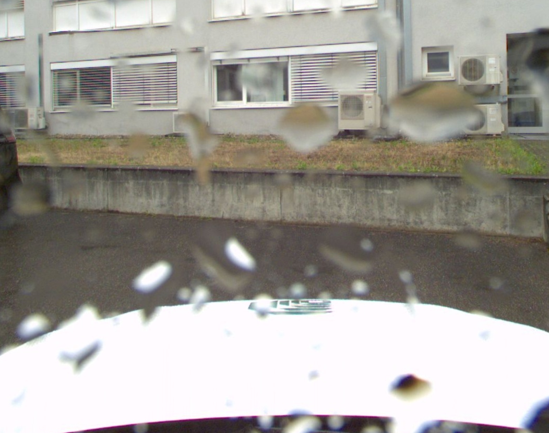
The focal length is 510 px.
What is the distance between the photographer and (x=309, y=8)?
11457 millimetres

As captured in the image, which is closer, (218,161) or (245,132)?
(218,161)

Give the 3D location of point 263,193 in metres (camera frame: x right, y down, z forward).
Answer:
(-0.14, -0.31, 6.73)

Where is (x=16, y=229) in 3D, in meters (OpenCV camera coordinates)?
(-3.33, 0.13, 6.79)

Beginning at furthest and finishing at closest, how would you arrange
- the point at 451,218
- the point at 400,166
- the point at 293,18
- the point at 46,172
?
the point at 293,18
the point at 46,172
the point at 400,166
the point at 451,218

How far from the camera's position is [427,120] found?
1056cm

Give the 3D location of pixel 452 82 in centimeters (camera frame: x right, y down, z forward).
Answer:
(386, -285, 1058)

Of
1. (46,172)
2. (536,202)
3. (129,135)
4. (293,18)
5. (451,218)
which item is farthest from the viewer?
(129,135)

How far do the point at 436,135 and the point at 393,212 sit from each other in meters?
4.93

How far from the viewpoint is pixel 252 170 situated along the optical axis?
669 cm

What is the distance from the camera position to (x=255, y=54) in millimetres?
12031

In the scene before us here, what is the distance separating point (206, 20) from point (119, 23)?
9.19 feet

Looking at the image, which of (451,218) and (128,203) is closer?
(451,218)

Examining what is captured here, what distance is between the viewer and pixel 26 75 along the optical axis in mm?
14629

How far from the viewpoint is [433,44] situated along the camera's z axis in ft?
34.5

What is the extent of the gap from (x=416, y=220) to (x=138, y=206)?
390cm

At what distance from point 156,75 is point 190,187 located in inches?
284

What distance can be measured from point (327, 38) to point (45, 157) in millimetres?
6527

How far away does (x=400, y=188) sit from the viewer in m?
6.06

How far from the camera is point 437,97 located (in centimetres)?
1071

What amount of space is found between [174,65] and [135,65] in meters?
1.19

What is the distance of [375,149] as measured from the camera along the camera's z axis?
8.57 m

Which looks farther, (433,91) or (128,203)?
(433,91)
